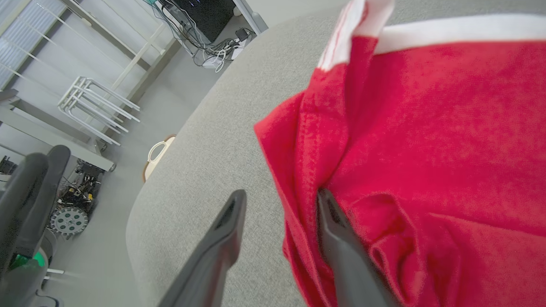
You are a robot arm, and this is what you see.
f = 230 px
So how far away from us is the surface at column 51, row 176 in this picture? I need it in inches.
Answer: 6.0 inches, roughly.
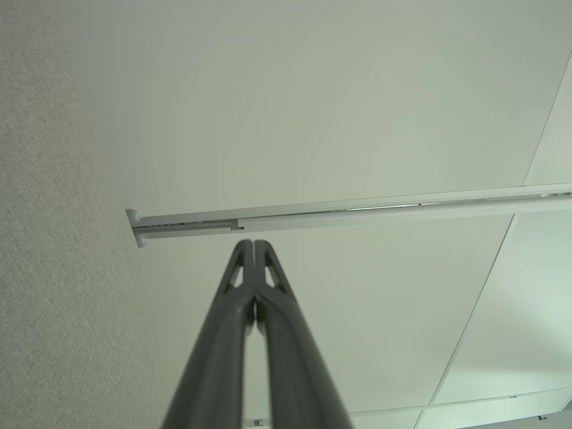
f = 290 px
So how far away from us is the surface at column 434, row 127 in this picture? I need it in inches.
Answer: 30.2 inches, roughly.
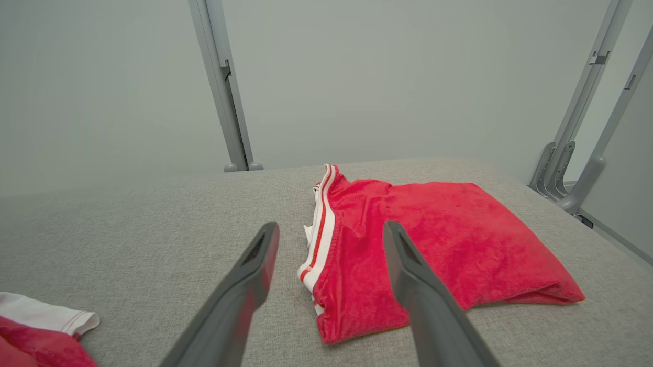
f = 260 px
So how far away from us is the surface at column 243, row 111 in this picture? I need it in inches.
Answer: 29.1 inches, roughly.
